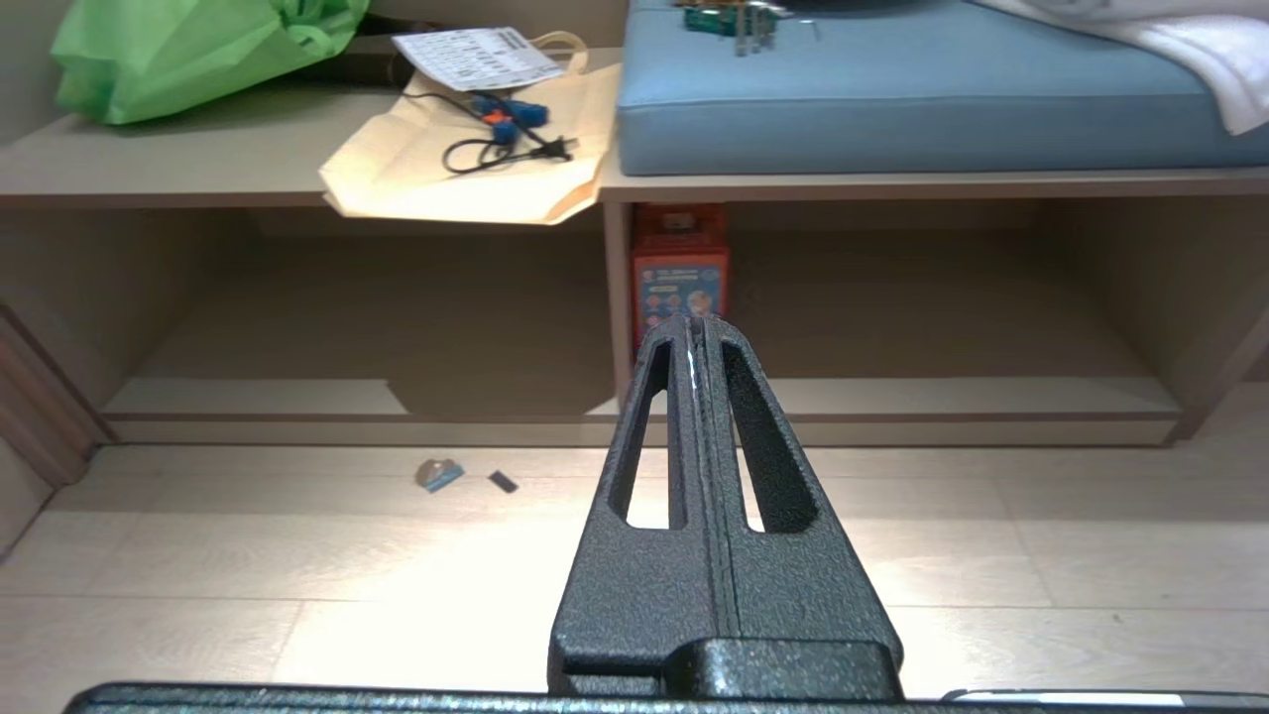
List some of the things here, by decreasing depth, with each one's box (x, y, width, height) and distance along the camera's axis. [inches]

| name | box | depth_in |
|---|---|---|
| white printed paper | [393, 28, 171, 63] | 35.5 |
| red box | [632, 204, 98, 142] | 34.7 |
| green plastic bag | [52, 0, 318, 124] | 32.1 |
| blue plastic tool | [472, 96, 77, 49] | 31.1 |
| black power cable | [403, 91, 169, 84] | 29.1 |
| beige paper bag | [320, 64, 301, 161] | 28.1 |
| blue cushion | [619, 0, 650, 176] | 26.0 |

